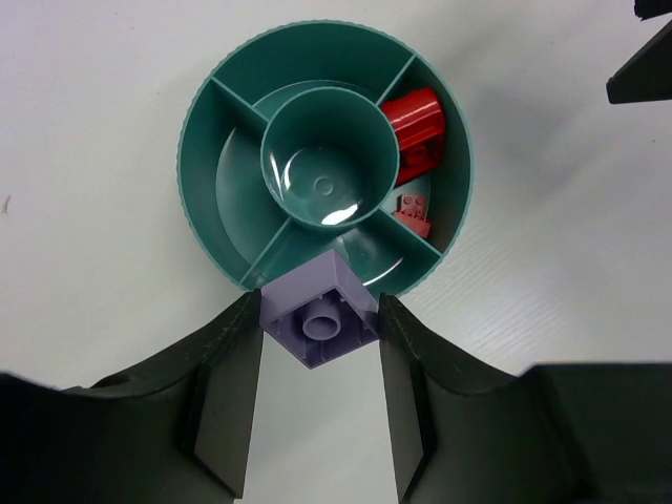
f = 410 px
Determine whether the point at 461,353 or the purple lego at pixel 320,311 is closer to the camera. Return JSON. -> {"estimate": "point at 461,353"}
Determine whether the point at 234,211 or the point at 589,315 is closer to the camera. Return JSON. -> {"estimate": "point at 234,211"}
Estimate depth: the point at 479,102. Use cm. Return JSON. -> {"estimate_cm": 30.6}
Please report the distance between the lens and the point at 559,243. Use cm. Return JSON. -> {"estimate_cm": 31.1}
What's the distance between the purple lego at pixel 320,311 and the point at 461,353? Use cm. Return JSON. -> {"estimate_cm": 6.8}
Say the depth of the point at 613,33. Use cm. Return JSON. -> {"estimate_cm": 31.3}
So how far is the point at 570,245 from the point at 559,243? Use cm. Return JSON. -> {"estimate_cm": 0.9}
